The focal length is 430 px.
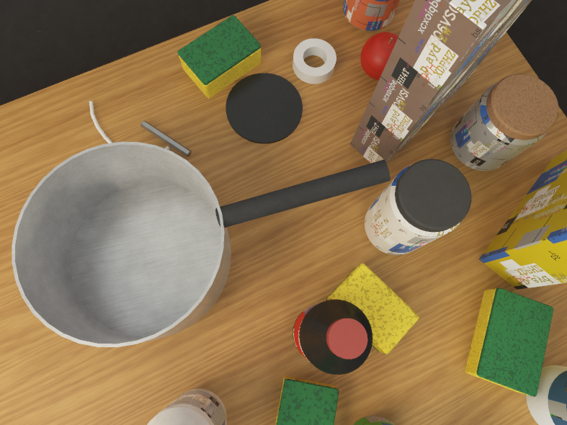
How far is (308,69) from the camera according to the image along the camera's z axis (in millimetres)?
573

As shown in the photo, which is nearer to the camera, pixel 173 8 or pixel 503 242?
pixel 503 242

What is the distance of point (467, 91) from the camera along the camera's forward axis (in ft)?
1.950

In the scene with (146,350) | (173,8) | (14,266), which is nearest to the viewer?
(14,266)

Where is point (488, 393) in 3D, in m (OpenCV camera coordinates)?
(0.237, 0.210, 0.497)

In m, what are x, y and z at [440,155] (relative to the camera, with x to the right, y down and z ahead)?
(0.208, -0.076, 0.569)

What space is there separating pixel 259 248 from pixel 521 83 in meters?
0.352

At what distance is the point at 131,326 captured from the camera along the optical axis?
49.9 centimetres

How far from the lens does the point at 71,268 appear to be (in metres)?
0.513

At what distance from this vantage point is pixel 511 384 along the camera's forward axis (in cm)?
46.7

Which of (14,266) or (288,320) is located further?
(288,320)

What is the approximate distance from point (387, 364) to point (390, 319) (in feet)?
0.203

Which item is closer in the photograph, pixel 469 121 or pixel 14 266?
pixel 14 266

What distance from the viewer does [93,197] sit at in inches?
20.24

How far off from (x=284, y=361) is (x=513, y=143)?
357 mm

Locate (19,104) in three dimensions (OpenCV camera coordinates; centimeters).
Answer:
(-34.8, -14.3, 56.8)

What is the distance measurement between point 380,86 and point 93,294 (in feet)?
1.301

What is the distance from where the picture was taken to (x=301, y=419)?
1.497 ft

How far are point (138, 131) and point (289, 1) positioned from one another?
0.945 ft

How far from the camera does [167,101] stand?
576mm

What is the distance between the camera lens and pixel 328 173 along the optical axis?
558 millimetres

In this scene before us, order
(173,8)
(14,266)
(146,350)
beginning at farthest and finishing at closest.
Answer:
(173,8) > (146,350) > (14,266)

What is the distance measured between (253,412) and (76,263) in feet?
0.890
